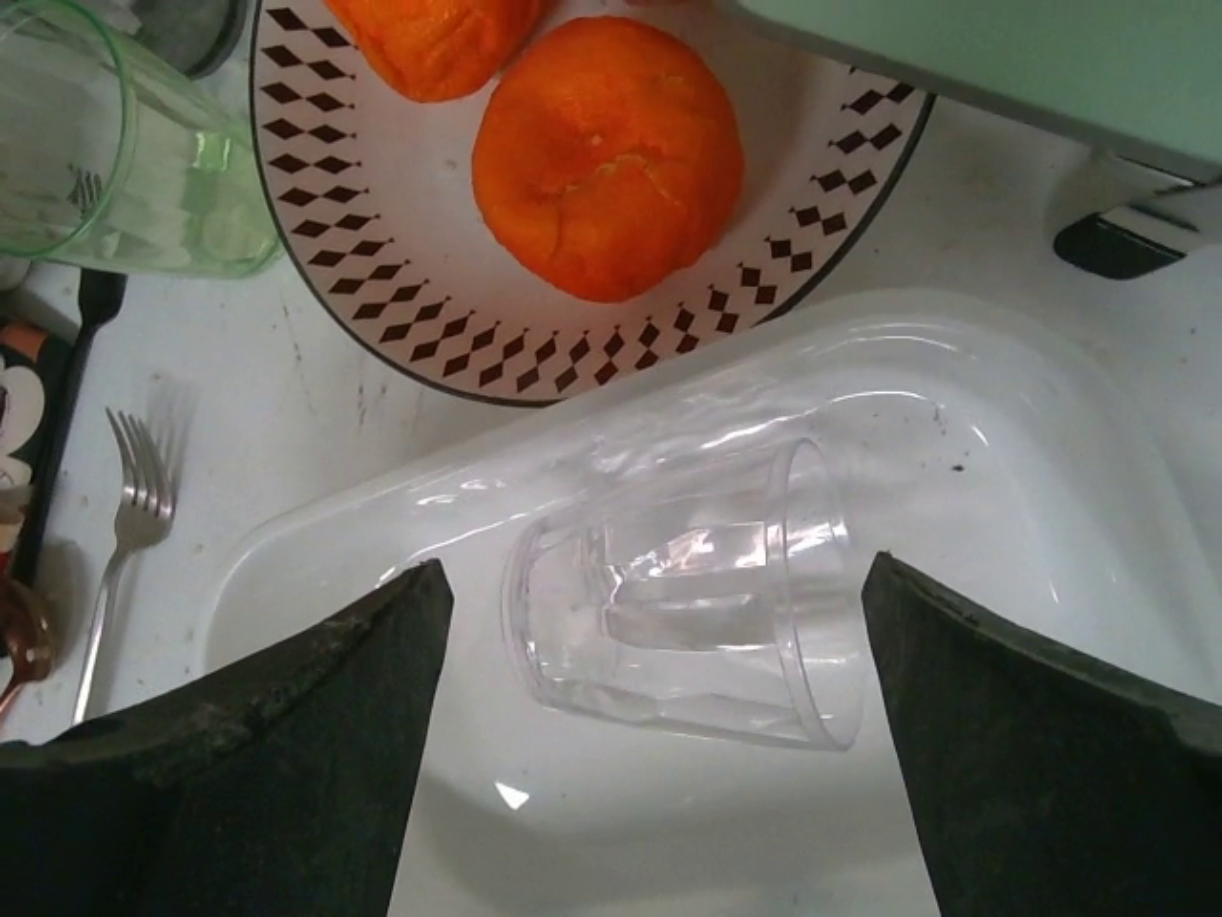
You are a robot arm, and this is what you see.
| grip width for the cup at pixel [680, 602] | 11 centimeters |
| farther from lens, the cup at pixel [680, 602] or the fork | the fork |
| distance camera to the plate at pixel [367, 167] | 24 centimeters |
